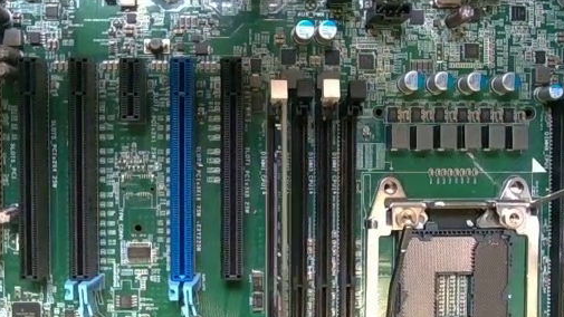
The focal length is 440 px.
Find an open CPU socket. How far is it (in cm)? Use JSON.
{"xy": [455, 290], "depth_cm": 19.0}
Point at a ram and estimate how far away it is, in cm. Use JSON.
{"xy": [279, 223], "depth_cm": 18.7}
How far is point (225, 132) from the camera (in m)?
0.179
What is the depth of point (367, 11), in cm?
18.5
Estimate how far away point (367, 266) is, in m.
0.188
